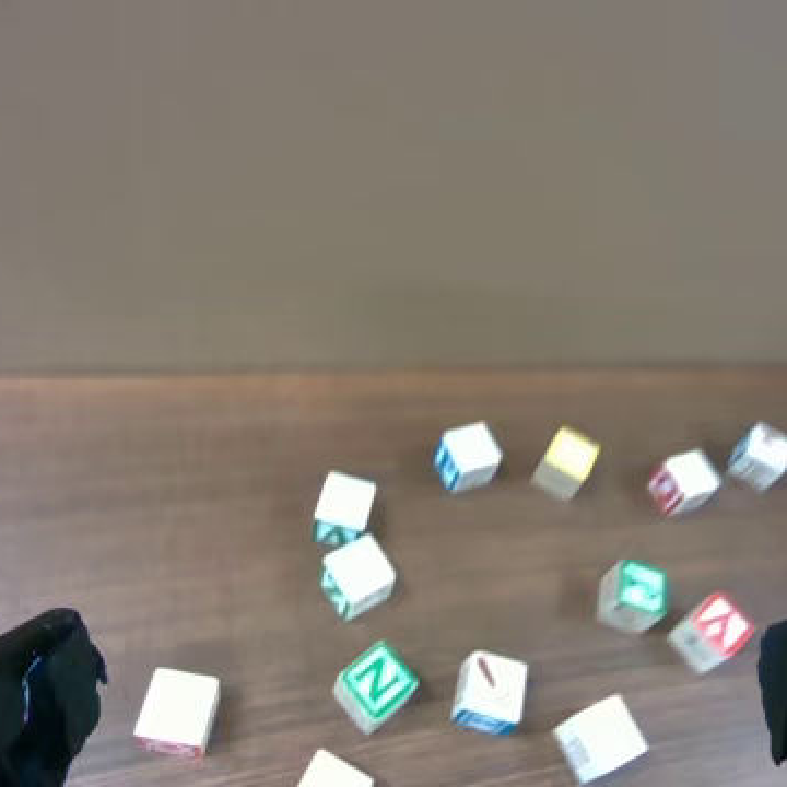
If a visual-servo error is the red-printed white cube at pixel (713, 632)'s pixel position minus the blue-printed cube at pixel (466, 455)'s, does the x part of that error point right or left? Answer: right
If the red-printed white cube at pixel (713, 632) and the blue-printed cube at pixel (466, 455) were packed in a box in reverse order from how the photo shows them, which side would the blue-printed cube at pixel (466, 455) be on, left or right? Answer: right
